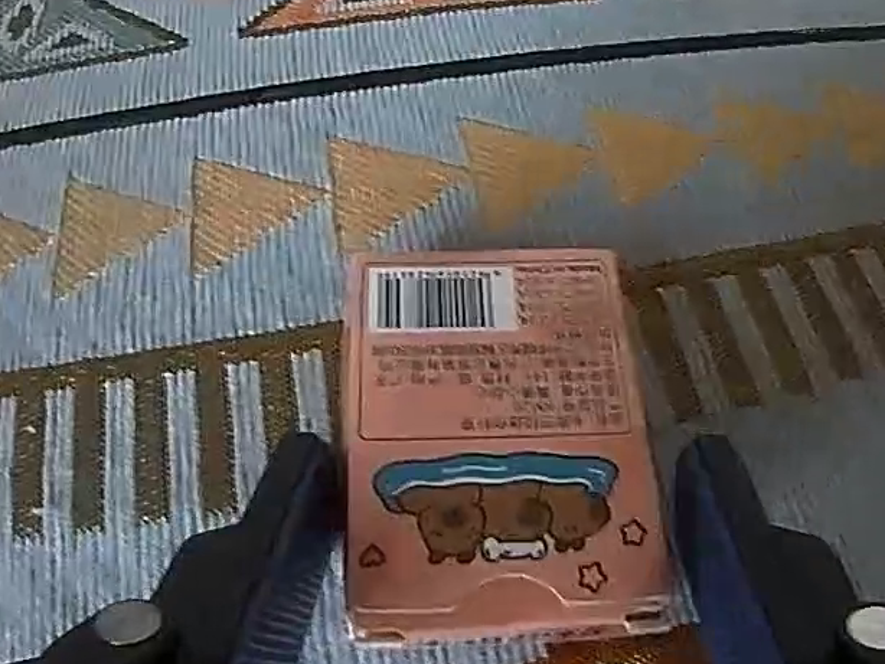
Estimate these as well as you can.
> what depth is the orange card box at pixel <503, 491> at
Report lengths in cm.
10.8 centimetres
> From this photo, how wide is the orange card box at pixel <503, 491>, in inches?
1.5 inches
